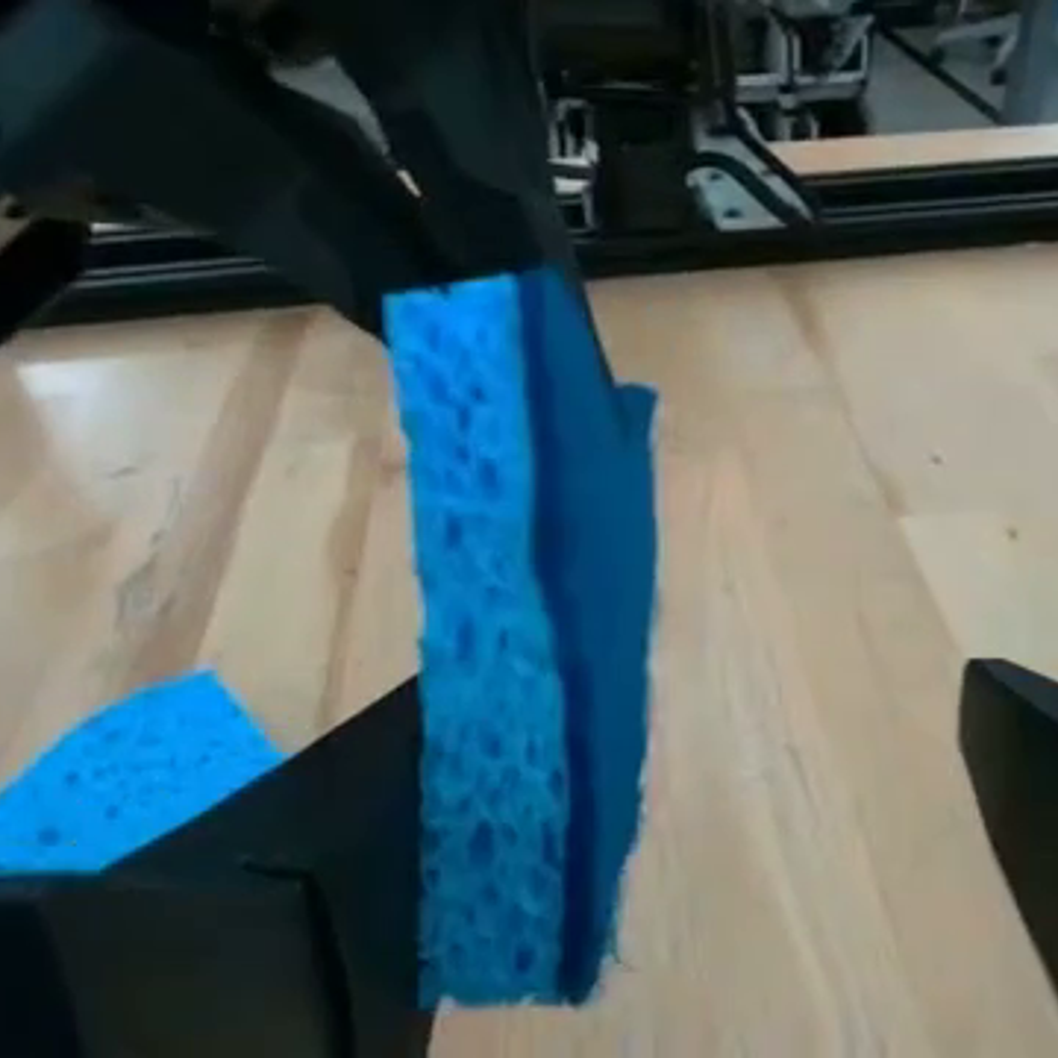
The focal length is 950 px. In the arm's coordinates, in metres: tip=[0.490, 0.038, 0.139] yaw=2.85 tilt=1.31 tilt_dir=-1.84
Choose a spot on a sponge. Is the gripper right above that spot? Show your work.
Sponge: at (527, 630)
Going straight down, the gripper lands: below the image
Error right in the image ≈ -0.019 m
Error up in the image ≈ -0.017 m, ignoring height (the point only appears above the landing spot because of the viewpoint)
Image right, in the arm's axes = (cos(yaw), sin(yaw)) = (cos(2.85), sin(2.85)) = (-0.958, 0.287)
Image up, in the arm's axes = (-sin(yaw), cos(yaw)) = (-0.287, -0.958)
Move = error right × image right + error up × image up = -0.019 × (-0.958, 0.287) + (-0.017) × (-0.287, -0.958) = (0.023, 0.011) m
Target = tip + move = (0.490, 0.038) + (0.023, 0.011) = (0.513, 0.049) m
Distance to move = √(0.023² + 0.011²) = 0.025 m
Lined up (within 0.02 m)? 0.025 ≥ 0.02, so no
